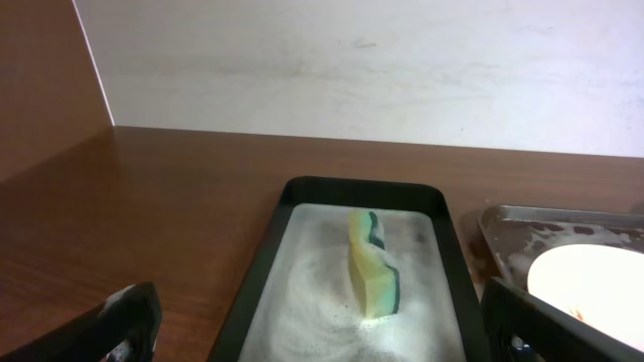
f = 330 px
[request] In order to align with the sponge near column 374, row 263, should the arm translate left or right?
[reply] right
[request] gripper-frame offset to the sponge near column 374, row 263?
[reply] right 43 mm / down 105 mm / forward 138 mm
